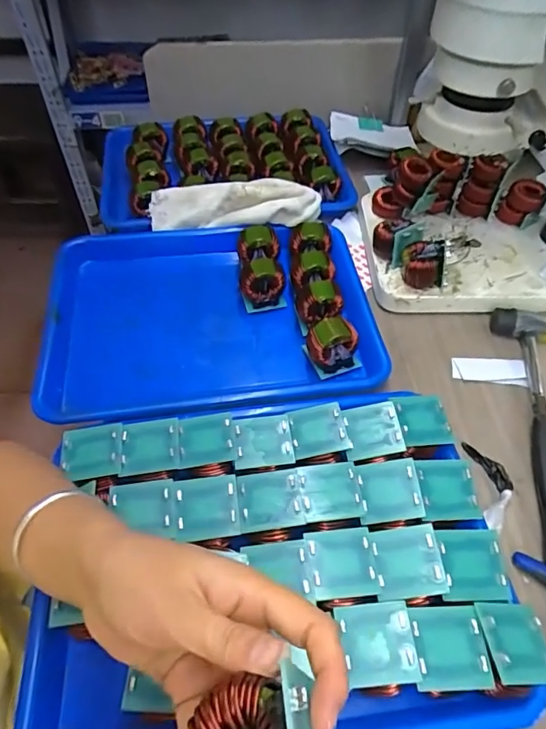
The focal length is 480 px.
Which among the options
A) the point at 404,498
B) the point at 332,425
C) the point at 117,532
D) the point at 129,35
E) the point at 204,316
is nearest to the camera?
the point at 117,532

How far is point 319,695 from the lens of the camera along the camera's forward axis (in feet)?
0.57

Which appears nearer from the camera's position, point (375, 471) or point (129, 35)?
point (375, 471)

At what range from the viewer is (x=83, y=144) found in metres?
1.54

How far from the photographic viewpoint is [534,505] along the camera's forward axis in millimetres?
405

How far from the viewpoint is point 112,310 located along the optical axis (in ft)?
1.78

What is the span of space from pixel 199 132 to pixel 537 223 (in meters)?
0.48

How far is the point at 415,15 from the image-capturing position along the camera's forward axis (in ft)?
2.12

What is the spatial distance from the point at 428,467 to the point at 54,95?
1569 millimetres

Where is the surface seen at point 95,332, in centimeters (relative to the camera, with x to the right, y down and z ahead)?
(-19.1, -3.4, 52.0)

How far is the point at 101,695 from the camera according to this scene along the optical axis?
1.078 feet

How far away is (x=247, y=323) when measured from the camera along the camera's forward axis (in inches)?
21.45

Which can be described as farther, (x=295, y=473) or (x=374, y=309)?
(x=374, y=309)

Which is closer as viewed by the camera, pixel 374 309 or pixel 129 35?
pixel 374 309

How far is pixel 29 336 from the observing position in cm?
217.0

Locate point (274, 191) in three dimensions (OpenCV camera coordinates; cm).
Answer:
(0.2, -20.8, 58.1)

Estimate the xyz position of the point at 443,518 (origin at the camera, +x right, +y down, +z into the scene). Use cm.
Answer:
(12.5, 11.3, 35.6)

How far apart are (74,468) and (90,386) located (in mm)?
123

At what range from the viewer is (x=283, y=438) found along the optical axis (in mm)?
394

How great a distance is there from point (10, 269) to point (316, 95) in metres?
1.66

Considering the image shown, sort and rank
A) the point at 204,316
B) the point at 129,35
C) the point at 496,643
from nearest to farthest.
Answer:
the point at 496,643
the point at 204,316
the point at 129,35

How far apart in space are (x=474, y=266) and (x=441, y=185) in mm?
113

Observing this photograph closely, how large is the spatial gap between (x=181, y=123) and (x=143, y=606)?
0.72m
